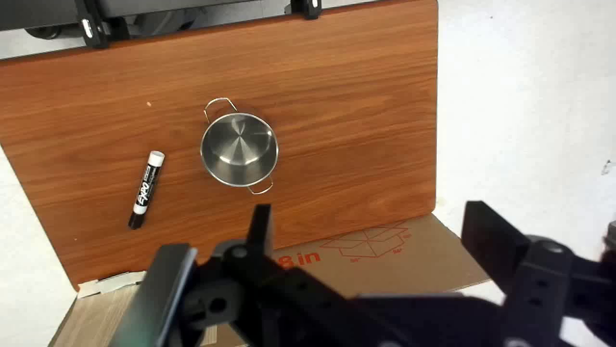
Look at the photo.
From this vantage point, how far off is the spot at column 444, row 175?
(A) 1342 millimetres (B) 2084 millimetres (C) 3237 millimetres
A
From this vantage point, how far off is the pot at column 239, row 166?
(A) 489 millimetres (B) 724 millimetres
A
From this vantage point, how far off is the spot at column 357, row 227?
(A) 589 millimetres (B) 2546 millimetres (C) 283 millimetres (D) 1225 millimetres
A
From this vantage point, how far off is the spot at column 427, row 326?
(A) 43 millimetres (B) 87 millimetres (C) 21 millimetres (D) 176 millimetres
B
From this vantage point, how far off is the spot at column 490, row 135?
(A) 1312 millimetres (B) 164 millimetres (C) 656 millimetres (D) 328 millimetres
A
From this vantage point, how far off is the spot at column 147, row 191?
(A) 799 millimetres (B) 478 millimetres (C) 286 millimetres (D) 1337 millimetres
B
